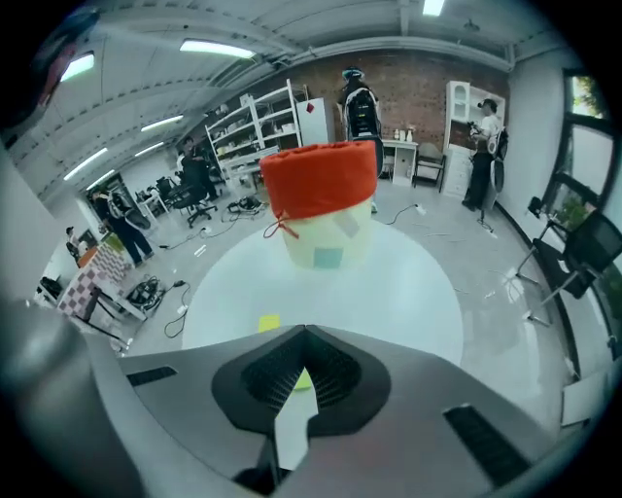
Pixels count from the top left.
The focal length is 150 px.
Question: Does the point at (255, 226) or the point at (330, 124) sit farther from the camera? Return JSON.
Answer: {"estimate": "point at (330, 124)"}

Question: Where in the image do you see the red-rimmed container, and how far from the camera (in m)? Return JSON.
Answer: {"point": [318, 199], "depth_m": 0.17}

